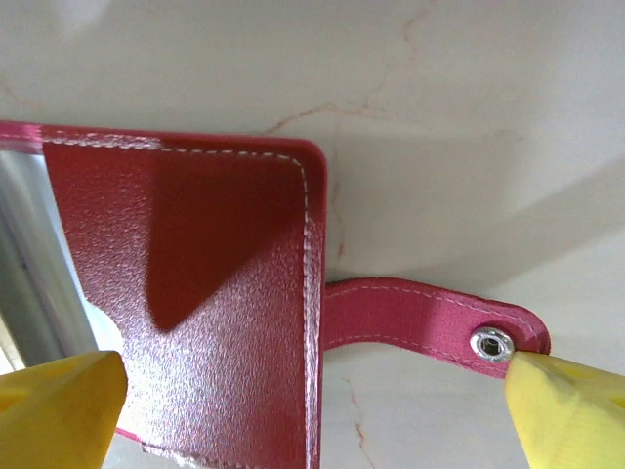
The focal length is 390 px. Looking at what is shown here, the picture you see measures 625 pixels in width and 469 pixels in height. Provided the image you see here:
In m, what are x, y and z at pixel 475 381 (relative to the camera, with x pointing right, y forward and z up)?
(0.051, 0.119, -0.046)

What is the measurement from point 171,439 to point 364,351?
0.227 ft

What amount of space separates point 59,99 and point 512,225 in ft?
0.345

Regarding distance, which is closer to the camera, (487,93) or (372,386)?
(487,93)

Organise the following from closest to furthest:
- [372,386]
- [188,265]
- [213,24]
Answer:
[213,24] → [188,265] → [372,386]

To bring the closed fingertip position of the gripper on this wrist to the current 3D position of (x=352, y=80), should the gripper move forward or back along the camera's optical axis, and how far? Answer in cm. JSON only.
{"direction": "back", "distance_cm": 1.7}

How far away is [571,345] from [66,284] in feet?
0.472

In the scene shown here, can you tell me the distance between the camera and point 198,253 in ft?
0.299

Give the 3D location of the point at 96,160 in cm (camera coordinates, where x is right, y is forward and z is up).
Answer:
(-4.7, 8.4, 1.6)

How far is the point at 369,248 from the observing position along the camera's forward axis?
96mm

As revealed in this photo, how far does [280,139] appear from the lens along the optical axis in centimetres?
8.1

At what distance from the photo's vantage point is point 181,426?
0.120m

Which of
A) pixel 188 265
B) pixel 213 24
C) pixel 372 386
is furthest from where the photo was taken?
pixel 372 386

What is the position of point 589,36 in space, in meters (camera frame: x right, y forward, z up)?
(0.053, 0.072, 0.038)

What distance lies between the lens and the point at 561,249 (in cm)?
9.5

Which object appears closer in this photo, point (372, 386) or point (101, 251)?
point (101, 251)

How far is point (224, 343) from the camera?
0.337ft

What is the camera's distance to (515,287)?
10.1cm

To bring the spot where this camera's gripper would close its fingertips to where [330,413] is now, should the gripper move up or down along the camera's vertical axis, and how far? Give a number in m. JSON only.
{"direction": "down", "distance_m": 0.026}

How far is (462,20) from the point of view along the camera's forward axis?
0.071 meters

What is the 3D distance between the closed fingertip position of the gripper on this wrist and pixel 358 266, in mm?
28

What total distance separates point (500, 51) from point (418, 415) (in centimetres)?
11.0

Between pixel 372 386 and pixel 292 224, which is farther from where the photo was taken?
pixel 372 386

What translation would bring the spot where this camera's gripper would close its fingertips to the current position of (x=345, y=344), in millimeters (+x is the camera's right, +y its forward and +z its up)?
(9, 16, 2)

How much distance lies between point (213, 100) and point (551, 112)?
0.230ft

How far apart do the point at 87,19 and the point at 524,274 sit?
0.114 meters

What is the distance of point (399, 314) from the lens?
0.104m
